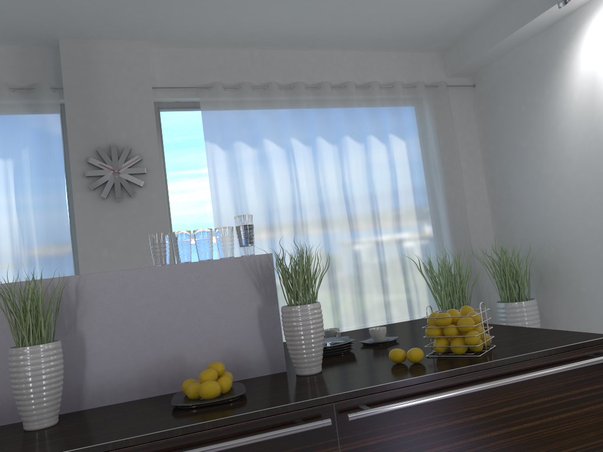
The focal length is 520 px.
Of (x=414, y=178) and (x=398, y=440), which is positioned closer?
(x=398, y=440)

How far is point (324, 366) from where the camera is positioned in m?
1.95

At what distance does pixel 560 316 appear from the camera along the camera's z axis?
5.13m

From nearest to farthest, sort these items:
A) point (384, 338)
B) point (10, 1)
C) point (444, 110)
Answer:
point (384, 338) < point (10, 1) < point (444, 110)

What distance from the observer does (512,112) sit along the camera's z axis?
549 cm

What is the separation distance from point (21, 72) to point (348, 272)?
3.52 meters

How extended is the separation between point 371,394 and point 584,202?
4.03 m

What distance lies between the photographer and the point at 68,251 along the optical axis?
4485 mm

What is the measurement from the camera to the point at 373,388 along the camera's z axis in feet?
5.09

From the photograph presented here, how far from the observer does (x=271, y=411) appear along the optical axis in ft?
4.76

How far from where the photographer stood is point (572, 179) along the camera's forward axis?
4842 millimetres

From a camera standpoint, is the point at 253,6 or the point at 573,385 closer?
the point at 573,385

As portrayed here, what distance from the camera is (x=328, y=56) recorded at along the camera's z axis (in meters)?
5.56

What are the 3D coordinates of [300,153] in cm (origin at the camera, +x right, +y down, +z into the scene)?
(-1, -73, 526)

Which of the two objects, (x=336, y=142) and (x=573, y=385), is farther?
(x=336, y=142)

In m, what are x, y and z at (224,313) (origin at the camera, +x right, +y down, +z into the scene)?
(-0.28, 0.32, 1.91)

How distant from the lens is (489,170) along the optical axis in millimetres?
5923

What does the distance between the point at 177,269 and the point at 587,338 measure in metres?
1.49

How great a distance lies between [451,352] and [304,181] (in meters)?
3.47

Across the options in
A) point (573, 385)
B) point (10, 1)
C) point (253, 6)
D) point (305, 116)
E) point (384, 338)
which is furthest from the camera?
point (305, 116)

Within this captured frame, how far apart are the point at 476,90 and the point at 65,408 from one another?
18.2 feet

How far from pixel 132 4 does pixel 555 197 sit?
4190 mm

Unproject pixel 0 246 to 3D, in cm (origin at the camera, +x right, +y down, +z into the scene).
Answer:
(-251, 17, 435)
